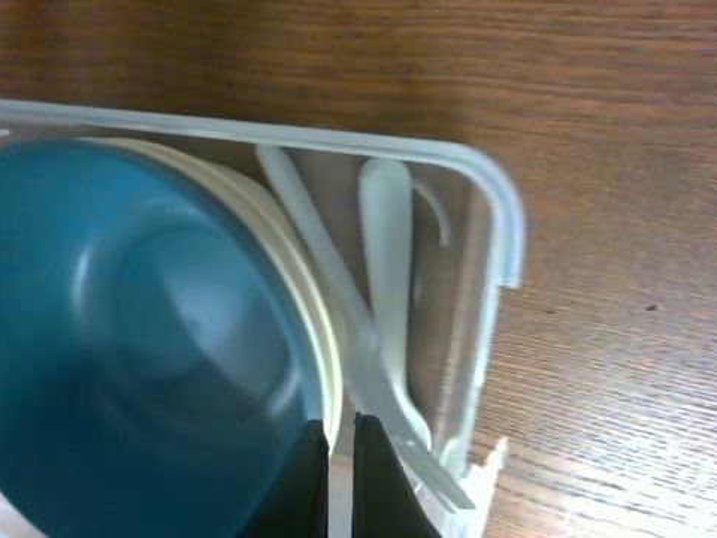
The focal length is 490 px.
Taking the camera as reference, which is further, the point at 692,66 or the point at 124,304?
the point at 124,304

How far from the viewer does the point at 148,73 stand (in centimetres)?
22.4

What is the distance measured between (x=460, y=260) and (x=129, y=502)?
18.5 centimetres

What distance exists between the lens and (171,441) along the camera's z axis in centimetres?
23.6

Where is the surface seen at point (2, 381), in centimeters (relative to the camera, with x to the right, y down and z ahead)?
(-15.6, 5.0, 20.1)

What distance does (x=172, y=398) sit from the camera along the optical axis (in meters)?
0.240

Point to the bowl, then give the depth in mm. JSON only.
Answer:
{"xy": [108, 314], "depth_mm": 230}

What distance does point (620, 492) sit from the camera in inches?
8.81

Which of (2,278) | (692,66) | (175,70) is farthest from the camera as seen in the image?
(175,70)

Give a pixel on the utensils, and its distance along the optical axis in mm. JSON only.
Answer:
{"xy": [384, 269], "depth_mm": 211}

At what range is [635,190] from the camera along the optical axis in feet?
0.617

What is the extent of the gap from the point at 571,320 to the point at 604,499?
89mm

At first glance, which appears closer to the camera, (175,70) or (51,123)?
(175,70)

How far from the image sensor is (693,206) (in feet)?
0.607

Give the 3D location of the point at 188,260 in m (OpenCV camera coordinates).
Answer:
(-0.081, -0.004, 0.225)

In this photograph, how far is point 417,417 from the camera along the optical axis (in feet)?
0.751

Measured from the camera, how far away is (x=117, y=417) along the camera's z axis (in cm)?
23.3

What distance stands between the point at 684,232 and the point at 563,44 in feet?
0.273

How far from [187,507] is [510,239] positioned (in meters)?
0.187
